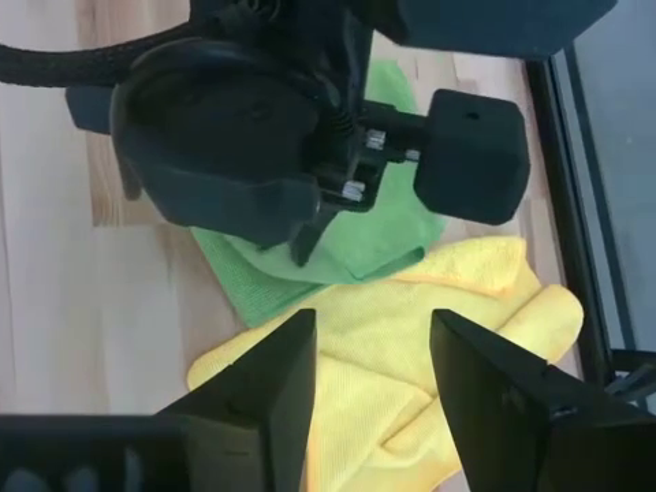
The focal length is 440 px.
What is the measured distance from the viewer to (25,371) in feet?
0.790

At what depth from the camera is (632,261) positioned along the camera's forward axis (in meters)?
1.802

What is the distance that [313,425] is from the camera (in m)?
0.288

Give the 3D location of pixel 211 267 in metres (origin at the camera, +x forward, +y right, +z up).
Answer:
(0.291, -0.076, -0.014)

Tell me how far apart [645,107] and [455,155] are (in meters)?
2.417

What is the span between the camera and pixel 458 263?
363 millimetres

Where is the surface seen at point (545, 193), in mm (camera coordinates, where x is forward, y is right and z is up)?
(433, 214, 52)

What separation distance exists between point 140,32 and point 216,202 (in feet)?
0.751

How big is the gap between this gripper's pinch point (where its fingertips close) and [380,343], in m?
0.226

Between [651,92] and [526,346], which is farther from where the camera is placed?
[651,92]

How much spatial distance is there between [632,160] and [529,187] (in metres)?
1.894

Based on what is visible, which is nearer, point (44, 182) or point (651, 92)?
point (44, 182)

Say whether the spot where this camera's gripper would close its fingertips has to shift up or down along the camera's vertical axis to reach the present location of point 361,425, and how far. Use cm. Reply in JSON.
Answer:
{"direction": "down", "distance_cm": 10.2}

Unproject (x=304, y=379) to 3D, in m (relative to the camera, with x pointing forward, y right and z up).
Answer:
(0.083, -0.005, -0.025)

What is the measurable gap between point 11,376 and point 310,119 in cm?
22.7

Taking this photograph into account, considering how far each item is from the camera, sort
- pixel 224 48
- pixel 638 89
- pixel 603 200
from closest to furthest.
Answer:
pixel 224 48 < pixel 603 200 < pixel 638 89

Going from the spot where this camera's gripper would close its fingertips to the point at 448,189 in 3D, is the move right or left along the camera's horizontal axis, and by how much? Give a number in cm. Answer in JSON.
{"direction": "right", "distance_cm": 3.2}

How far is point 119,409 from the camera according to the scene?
0.841 ft

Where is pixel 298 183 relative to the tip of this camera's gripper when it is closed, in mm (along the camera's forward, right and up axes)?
(12, -20, 36)

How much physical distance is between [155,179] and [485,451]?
107mm

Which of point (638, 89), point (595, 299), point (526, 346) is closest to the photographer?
point (526, 346)

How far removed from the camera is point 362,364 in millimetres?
317

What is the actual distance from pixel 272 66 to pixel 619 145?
221.0cm

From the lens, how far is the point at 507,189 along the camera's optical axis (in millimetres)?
156

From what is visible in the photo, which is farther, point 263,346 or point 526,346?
point 526,346

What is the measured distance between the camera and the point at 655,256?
1870 millimetres

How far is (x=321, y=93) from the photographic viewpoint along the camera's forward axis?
12.6 cm
